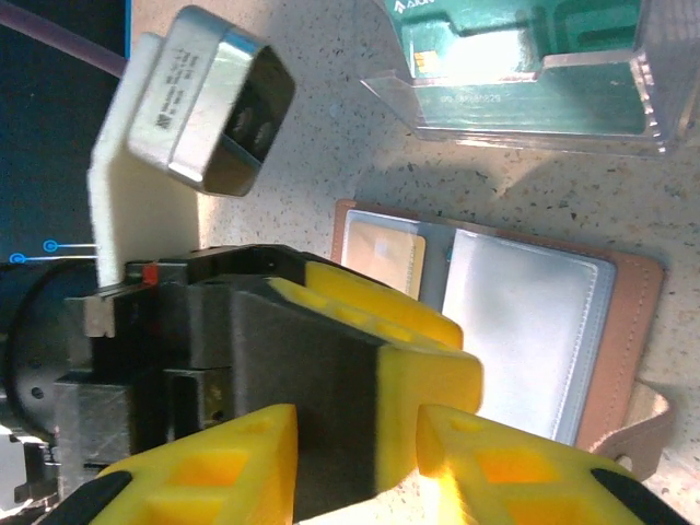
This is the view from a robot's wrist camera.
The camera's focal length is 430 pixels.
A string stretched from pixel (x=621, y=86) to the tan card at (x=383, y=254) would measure 121 millimetres.
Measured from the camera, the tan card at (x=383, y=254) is 212 millimetres away.
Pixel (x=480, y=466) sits 67 millimetres from the camera.
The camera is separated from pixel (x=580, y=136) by 150 millimetres.
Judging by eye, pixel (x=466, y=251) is 180 millimetres from the camera.
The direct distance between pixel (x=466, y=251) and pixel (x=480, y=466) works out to 123 millimetres.
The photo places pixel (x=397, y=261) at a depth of 205 millimetres.
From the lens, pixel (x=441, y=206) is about 197 millimetres away.
